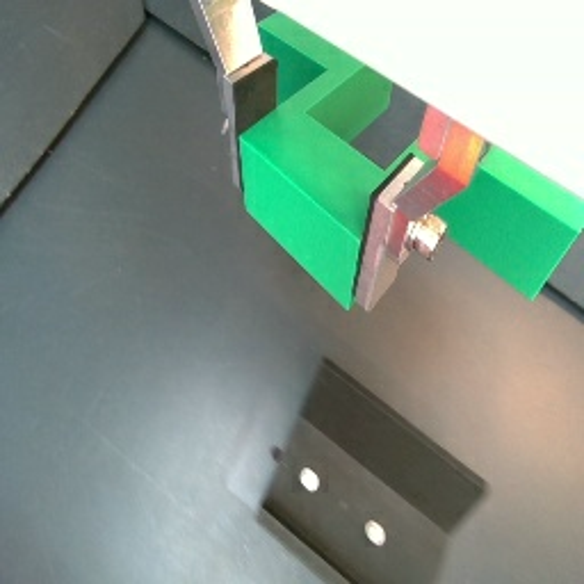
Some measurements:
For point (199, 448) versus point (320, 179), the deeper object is point (199, 448).
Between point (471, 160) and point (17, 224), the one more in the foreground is point (471, 160).
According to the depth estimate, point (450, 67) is 6.6 centimeters from the camera.
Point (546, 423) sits 27.3 centimeters from the camera.
